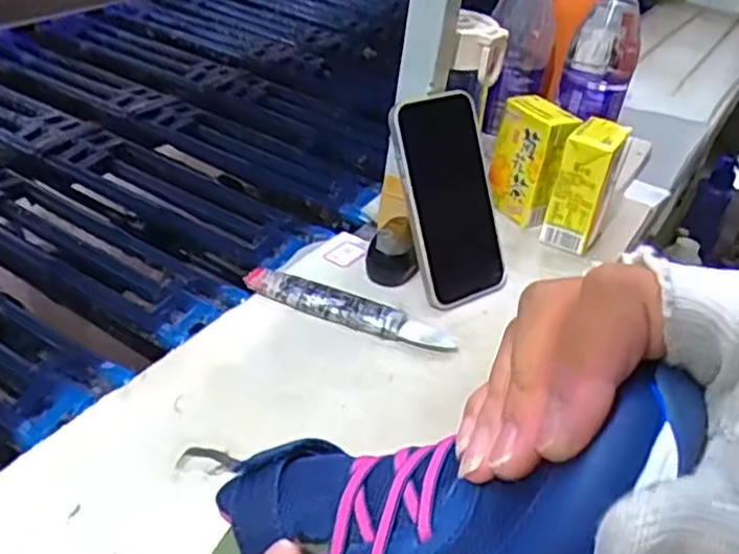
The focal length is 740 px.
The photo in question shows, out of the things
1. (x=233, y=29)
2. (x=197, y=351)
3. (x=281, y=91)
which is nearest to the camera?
(x=197, y=351)

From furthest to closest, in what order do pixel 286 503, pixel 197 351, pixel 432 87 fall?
1. pixel 432 87
2. pixel 197 351
3. pixel 286 503

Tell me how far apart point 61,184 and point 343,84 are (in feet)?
1.547

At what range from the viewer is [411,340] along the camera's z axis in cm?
53.8

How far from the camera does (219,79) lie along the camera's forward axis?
1.073 metres

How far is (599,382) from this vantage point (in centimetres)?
19.7

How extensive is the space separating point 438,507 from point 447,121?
1.291 feet

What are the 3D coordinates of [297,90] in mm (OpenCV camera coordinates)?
(-105, -273, 1079)

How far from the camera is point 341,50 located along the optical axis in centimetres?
123.9

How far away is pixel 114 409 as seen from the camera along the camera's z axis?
46.7 centimetres

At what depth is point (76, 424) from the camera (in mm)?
455

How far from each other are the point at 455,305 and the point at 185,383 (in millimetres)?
215

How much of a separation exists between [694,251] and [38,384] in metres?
1.486

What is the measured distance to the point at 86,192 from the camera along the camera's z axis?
782 mm

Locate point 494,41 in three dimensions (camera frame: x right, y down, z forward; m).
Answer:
(0.100, -0.190, 0.593)

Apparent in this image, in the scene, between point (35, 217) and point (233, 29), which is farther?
point (233, 29)

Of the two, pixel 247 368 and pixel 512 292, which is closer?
pixel 247 368

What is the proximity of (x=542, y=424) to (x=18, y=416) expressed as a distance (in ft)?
1.494

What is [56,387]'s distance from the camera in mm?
561

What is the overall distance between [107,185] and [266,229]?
0.611 feet

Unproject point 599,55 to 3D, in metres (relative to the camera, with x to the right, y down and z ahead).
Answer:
(0.207, -0.199, 0.666)

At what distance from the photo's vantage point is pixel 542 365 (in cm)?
21.1

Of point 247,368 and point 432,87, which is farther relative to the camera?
point 432,87
